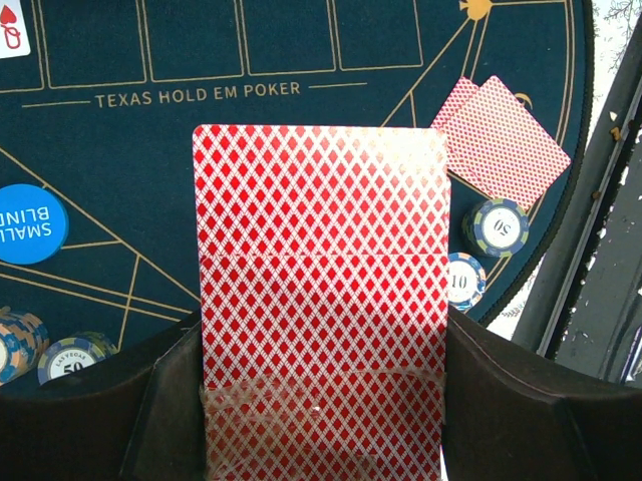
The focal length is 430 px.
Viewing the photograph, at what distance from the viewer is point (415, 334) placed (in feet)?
0.361

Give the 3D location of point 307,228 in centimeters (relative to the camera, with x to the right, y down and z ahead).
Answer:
(-0.3, -0.3, 10.5)

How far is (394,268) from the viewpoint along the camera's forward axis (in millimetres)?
108

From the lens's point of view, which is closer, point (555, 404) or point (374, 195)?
point (555, 404)

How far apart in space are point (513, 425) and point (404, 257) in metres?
0.047

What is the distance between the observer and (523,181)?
310mm

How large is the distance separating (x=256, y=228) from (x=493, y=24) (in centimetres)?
29.5

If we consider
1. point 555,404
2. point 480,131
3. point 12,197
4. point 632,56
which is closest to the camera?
point 555,404

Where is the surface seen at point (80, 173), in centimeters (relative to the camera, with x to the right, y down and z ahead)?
(-15.4, -4.3, 28.2)

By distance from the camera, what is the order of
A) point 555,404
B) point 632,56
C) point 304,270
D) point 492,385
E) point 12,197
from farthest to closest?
point 632,56, point 12,197, point 304,270, point 492,385, point 555,404

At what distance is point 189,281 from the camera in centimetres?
28.8

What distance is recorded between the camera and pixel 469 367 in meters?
0.095

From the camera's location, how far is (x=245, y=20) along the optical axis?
29.3cm

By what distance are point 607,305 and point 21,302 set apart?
0.415m

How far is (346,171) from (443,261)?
0.034 metres

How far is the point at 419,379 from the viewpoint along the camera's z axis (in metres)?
0.111

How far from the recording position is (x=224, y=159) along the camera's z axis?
0.335ft

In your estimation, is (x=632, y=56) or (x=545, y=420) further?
(x=632, y=56)

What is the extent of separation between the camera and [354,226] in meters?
0.107

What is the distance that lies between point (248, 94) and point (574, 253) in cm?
27.1

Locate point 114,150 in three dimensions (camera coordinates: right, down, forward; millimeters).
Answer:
(-133, -58, 284)

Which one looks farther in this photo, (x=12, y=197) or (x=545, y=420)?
(x=12, y=197)

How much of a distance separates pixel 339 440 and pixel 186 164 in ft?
0.743
